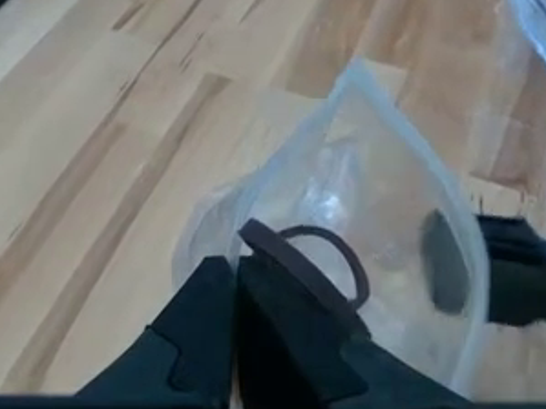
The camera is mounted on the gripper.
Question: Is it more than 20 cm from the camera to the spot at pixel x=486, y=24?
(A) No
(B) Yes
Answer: B

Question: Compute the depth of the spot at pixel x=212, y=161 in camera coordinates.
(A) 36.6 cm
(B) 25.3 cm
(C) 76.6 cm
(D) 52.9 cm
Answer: A

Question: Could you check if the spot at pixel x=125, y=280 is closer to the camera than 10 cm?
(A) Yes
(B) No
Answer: B

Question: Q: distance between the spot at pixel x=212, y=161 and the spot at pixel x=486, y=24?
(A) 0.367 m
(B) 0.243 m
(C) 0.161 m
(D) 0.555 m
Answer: B

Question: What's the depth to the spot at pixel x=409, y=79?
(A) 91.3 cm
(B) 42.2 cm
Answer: B

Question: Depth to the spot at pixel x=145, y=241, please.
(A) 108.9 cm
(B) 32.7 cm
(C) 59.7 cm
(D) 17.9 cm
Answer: B

